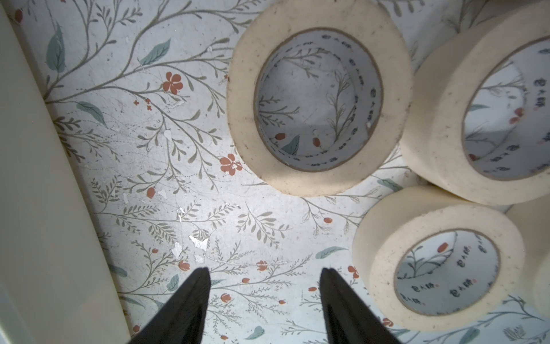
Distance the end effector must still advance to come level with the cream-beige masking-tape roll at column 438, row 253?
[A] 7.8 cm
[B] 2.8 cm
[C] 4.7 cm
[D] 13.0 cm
[A]
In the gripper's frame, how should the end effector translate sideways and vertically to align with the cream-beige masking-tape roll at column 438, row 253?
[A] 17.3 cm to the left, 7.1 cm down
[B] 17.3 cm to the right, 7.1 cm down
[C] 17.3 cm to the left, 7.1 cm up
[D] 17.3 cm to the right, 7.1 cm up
[B]
